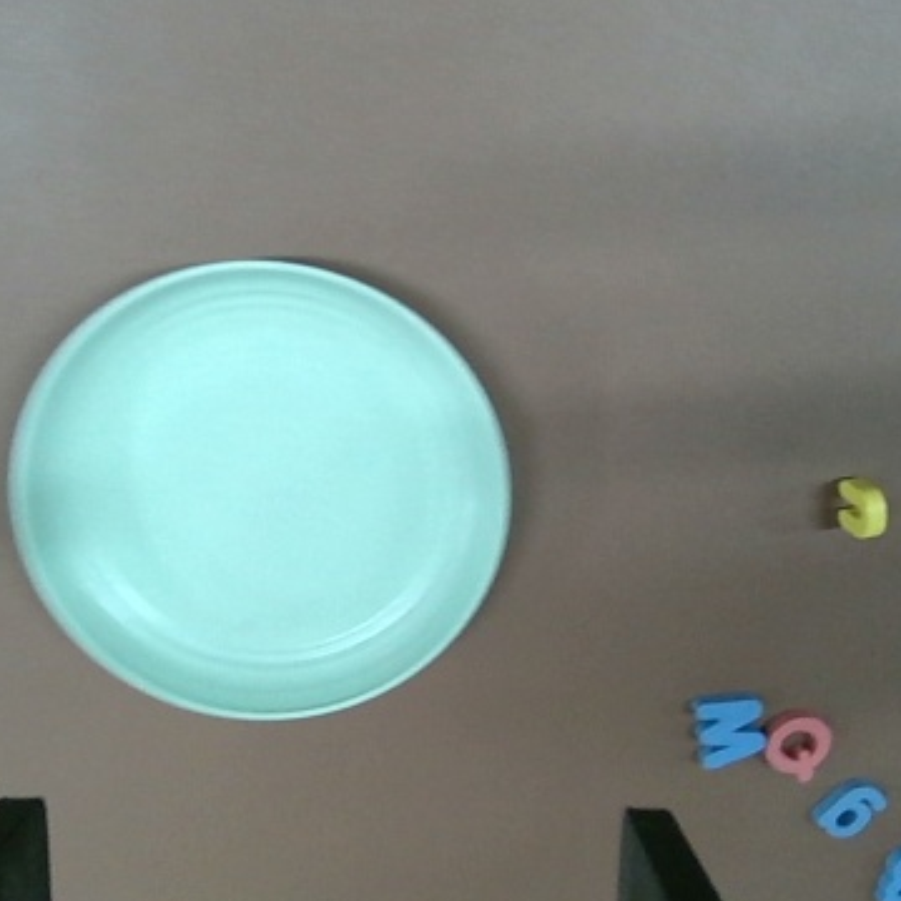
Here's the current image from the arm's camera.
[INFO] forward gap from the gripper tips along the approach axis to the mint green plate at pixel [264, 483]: 257mm
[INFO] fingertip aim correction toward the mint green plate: left by 47mm / up by 42mm
